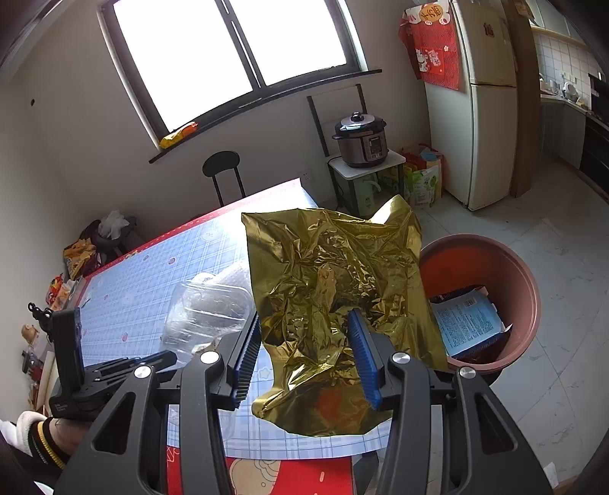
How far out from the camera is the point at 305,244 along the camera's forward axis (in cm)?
12.9

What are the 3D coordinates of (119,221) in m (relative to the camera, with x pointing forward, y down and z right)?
(1.129, -0.200, -1.150)

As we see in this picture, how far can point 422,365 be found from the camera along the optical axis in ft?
0.219

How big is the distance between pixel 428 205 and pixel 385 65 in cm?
100.1

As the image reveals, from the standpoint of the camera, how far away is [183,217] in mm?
1458

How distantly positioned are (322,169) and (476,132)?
3.389 ft

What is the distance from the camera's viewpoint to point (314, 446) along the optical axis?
0.639 ft

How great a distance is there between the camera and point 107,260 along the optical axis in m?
1.075

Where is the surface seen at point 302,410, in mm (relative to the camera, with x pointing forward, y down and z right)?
(95, 75, -1)

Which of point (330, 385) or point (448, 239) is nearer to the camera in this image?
point (330, 385)

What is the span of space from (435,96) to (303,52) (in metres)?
0.882

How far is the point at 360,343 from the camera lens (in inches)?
3.48

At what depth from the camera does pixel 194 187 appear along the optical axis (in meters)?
1.353

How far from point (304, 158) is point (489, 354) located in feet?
4.700

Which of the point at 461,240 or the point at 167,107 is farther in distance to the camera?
the point at 167,107

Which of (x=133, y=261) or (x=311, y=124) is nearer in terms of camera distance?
(x=133, y=261)

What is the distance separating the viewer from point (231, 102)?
1182 millimetres
